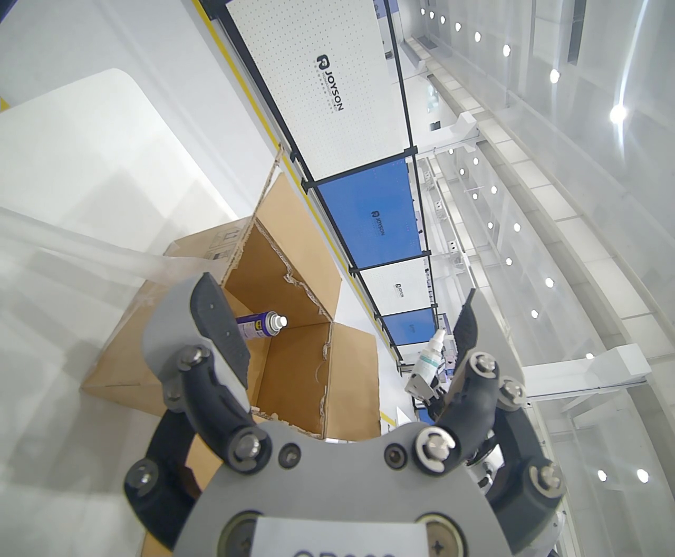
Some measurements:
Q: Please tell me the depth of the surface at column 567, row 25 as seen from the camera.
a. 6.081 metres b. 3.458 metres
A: b
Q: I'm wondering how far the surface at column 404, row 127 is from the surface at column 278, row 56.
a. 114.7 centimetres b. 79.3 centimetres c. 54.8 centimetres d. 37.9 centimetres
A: a
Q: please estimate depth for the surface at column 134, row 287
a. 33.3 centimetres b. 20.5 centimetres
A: a
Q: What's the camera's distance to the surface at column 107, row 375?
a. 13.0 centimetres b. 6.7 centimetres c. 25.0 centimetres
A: c
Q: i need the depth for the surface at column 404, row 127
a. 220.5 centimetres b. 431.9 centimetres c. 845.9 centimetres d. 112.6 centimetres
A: a
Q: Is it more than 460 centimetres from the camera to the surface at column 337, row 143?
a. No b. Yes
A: a
